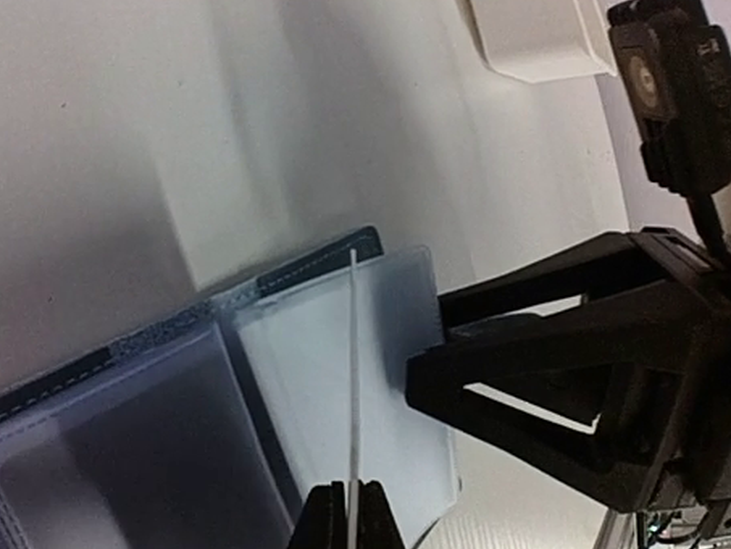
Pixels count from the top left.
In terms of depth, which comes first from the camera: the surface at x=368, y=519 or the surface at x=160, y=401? surface at x=368, y=519
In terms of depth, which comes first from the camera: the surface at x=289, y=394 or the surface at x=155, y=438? surface at x=155, y=438
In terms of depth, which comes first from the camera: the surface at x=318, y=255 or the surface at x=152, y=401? surface at x=152, y=401
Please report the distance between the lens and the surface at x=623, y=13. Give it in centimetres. 12.6
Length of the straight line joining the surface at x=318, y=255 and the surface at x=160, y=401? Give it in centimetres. 6.6
